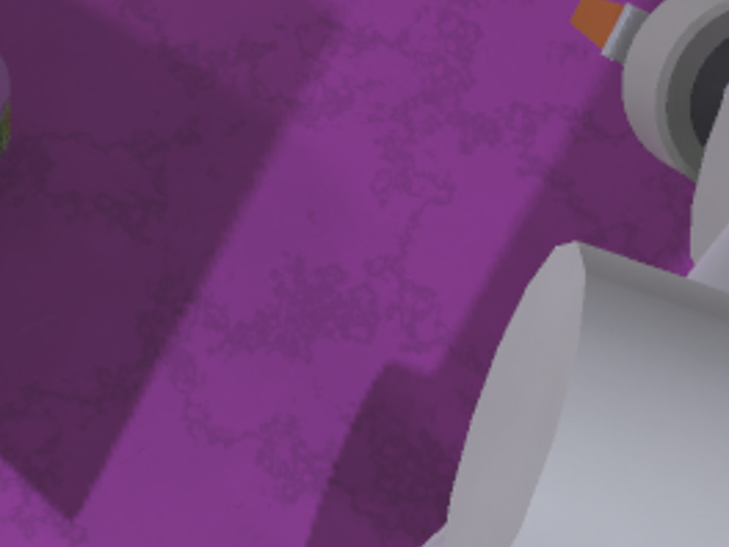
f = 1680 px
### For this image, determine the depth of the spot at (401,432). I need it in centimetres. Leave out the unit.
101.4

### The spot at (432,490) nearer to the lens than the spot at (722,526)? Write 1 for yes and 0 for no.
0

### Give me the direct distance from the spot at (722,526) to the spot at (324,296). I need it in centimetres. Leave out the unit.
64.3

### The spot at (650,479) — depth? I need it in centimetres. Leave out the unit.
39.2

